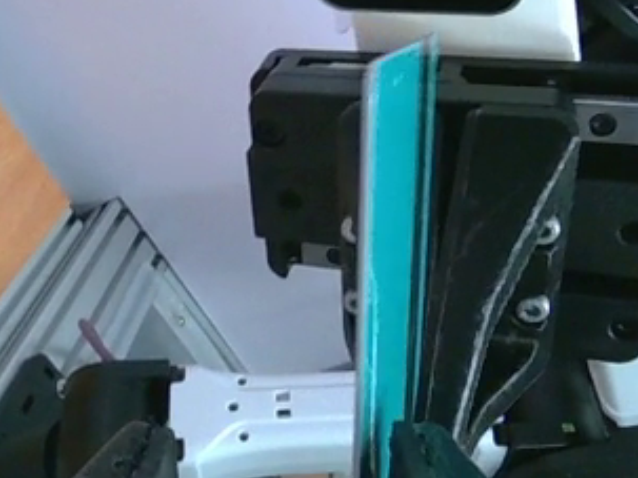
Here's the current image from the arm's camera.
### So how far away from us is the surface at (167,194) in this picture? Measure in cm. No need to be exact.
Roughly 79 cm

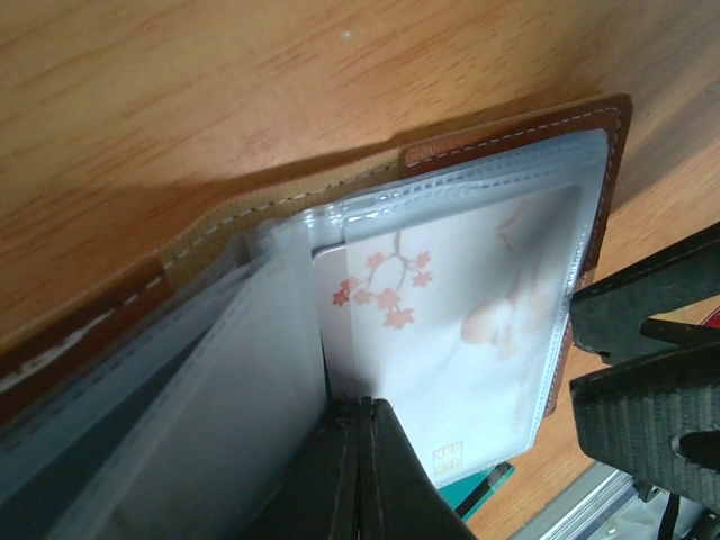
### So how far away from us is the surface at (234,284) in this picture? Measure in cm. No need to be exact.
Roughly 6 cm

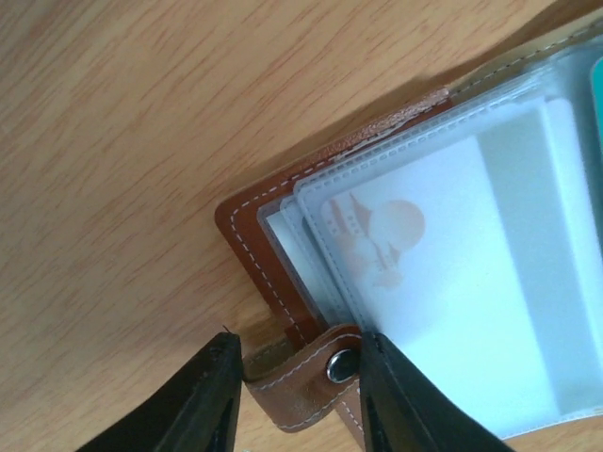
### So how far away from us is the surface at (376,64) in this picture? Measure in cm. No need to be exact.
Roughly 8 cm

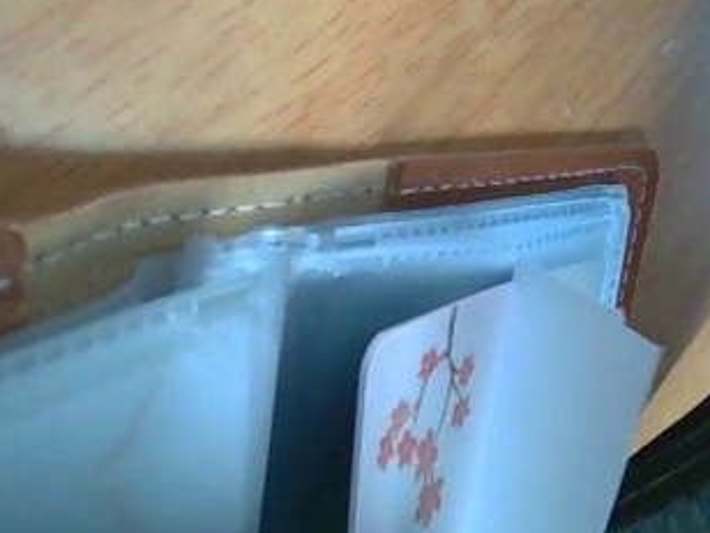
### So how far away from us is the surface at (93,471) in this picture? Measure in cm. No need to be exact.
Roughly 6 cm

